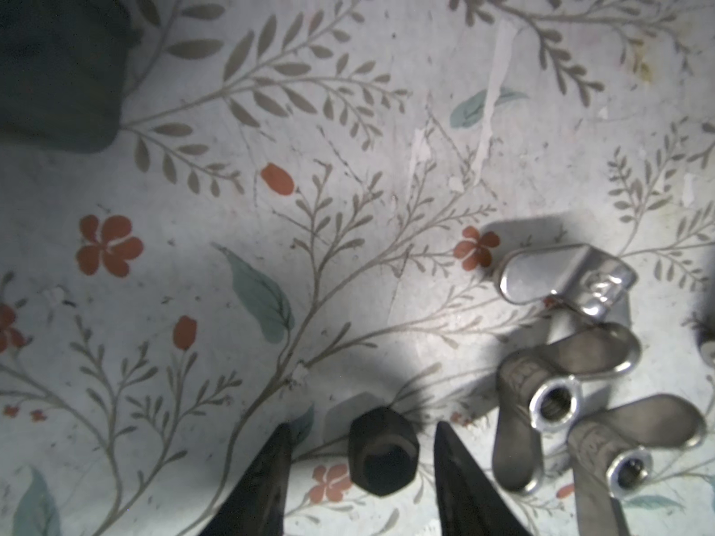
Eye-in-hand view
If I'm looking through this camera, how far away is the spot at pixel (383,141)? No need to be exact.
=> 3 inches
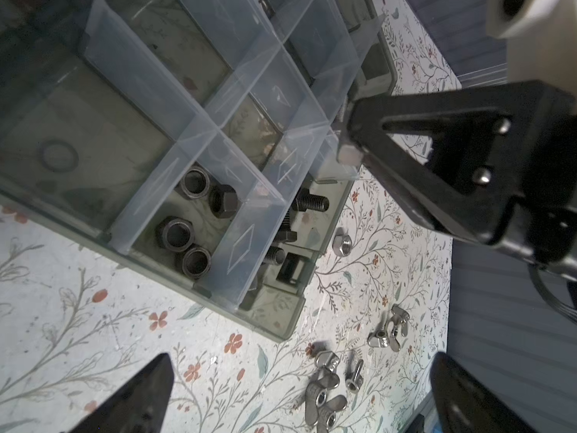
If I'm looking through this camera, how far away is the spot at pixel (523,100)? No need to be exact.
=> 4 inches
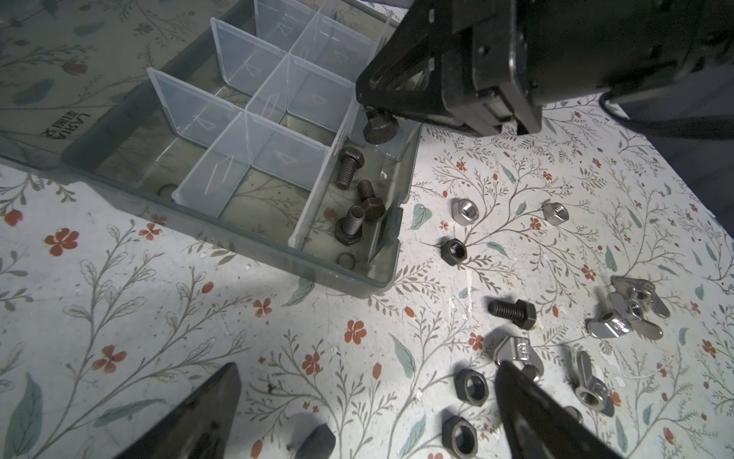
If I'm looking through this camera, how far away is the spot at pixel (458,242)? No need to be exact.
=> 10 inches
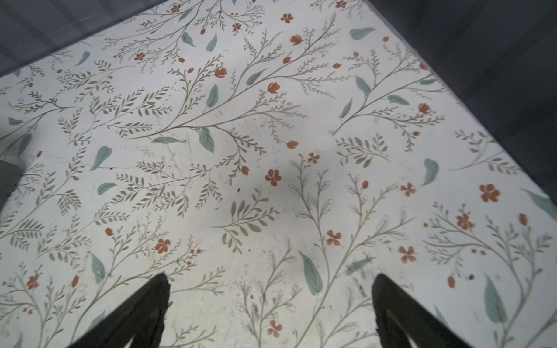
If I'm looking through this camera, how far away is the spot at pixel (146,206)? No need to be exact.
=> 8 inches
